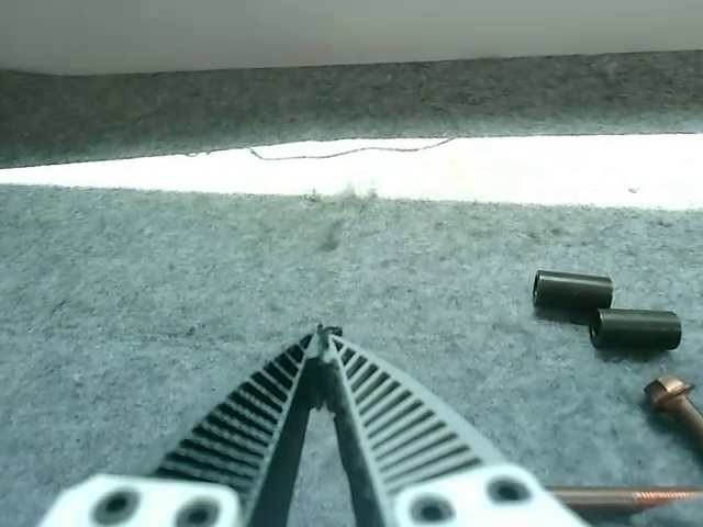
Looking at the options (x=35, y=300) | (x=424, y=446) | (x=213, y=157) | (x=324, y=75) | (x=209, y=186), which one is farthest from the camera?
(x=324, y=75)

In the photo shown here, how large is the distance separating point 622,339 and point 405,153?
191 millimetres

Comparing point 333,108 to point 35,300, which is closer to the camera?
point 35,300

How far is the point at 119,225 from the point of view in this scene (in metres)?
0.338

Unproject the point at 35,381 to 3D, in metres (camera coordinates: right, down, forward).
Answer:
(-0.167, 0.063, 0.262)

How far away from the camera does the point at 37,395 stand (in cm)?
25.6

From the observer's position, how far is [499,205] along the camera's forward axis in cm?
30.9

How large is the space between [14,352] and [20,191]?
0.159m

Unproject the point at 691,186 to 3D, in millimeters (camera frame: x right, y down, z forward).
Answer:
(207, -47, 302)

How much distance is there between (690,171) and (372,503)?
0.323 metres

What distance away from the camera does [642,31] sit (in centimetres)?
40.5

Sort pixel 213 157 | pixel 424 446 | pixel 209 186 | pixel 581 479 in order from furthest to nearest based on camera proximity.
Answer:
pixel 213 157
pixel 209 186
pixel 581 479
pixel 424 446

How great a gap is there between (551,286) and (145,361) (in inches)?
8.36

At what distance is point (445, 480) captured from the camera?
0.079 m

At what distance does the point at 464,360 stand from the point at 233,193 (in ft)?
0.651

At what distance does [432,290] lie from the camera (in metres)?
0.271

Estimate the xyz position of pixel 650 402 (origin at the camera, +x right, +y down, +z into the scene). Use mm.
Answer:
(129, 60, 214)

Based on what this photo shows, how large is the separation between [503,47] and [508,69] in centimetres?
2.7

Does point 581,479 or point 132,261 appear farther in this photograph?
point 132,261

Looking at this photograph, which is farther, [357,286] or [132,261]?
[132,261]

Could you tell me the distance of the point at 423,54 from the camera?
442 mm

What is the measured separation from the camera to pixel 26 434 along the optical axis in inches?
9.53

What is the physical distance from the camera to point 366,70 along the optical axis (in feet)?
1.446
